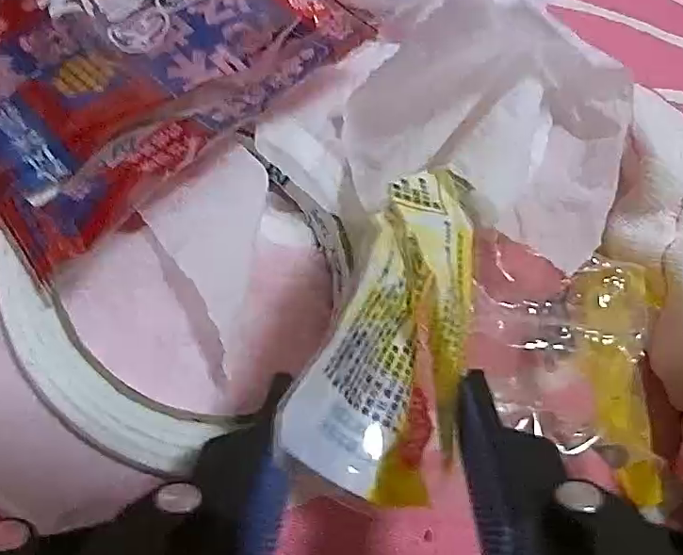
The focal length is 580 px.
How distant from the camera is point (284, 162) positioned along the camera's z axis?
156 millimetres

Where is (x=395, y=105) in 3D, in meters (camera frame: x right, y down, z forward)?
(0.014, -0.046, 0.149)

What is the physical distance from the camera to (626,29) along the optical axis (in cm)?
35.5

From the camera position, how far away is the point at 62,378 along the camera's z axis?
0.11 meters

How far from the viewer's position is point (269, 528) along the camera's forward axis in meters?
0.08

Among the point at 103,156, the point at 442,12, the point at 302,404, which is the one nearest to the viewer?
the point at 302,404

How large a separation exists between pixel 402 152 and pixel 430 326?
0.05 m

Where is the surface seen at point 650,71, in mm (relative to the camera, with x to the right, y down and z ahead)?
(212, -141, 341)

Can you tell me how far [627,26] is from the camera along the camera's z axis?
0.36m

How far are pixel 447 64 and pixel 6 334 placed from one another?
127mm

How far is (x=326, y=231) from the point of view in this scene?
0.524 ft

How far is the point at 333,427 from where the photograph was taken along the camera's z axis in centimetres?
10.5

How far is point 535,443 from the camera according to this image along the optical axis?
0.308ft

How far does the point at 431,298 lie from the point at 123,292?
0.227ft

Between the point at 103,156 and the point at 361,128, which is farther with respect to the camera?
the point at 361,128

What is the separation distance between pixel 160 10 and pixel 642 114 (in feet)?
0.52

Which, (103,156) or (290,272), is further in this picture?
(290,272)
